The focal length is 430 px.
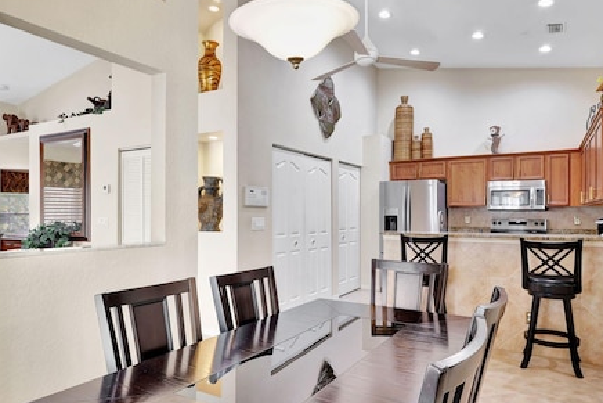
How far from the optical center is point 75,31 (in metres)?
2.14

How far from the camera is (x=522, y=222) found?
6.22m

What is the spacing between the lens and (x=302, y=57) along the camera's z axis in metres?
2.32

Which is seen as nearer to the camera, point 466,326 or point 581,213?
point 466,326

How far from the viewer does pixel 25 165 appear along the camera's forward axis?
663 cm

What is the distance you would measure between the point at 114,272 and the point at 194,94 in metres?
1.24

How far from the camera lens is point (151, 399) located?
116cm

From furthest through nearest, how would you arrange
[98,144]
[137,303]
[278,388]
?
[98,144]
[137,303]
[278,388]

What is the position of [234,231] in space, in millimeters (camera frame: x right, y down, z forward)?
(-621, 287, 3961)

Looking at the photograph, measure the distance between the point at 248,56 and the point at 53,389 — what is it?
10.4 feet

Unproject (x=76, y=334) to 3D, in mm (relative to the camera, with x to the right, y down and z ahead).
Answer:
(-1118, 663, 2116)

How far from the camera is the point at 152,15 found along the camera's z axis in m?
2.58

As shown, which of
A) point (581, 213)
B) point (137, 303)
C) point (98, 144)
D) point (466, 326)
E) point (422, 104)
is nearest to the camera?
point (137, 303)

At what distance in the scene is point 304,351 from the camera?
5.25 ft

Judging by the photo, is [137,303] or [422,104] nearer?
[137,303]

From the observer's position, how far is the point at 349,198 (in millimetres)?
6364

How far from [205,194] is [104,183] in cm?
130

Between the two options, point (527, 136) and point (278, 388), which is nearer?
point (278, 388)

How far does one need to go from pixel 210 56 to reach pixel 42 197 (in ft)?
9.83

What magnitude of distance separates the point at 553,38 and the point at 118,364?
5.83m

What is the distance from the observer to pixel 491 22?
195 inches

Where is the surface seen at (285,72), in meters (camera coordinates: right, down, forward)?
(-0.17, -1.40, 4.69)

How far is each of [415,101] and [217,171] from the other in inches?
157
